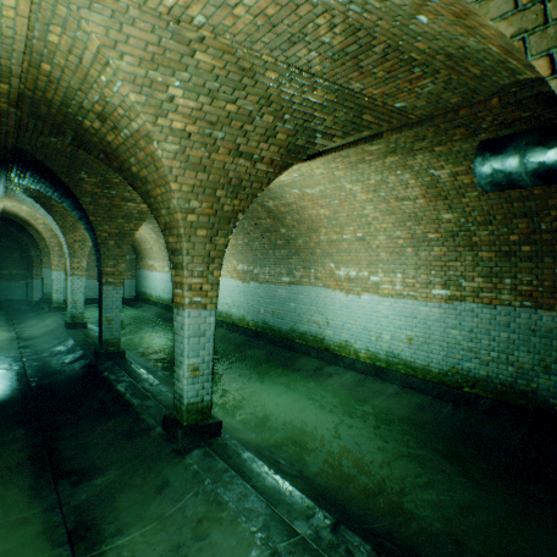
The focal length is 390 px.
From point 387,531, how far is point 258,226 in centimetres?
912

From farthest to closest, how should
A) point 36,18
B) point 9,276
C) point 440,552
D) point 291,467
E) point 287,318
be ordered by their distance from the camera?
1. point 9,276
2. point 287,318
3. point 291,467
4. point 440,552
5. point 36,18

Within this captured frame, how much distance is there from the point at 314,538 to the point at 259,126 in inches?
168

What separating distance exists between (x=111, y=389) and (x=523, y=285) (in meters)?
7.58

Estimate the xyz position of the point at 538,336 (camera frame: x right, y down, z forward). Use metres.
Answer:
(4.17, 0.93, 6.31)

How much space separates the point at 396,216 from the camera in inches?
313

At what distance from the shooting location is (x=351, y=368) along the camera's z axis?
9.45 meters

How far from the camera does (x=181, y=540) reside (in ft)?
12.3

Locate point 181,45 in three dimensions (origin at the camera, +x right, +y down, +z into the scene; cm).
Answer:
(-84, -200, 336)

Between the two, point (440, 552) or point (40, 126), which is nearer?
point (440, 552)

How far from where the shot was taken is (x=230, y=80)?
3838 mm

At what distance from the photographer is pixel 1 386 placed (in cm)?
872

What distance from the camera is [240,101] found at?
414 cm

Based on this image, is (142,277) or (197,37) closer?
(197,37)

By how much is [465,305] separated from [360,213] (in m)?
2.87

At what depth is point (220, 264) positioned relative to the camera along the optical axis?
5431 millimetres

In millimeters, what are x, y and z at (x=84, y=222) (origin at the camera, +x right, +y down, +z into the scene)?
(-4638, -1332, 9329)

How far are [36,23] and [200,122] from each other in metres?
1.60

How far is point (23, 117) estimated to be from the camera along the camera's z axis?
5315 mm

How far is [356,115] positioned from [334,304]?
5.97 metres

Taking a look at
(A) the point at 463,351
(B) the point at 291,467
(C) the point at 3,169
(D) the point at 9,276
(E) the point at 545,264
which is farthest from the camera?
(D) the point at 9,276

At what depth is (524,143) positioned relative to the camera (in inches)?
160

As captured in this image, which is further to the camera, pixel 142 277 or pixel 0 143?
pixel 142 277
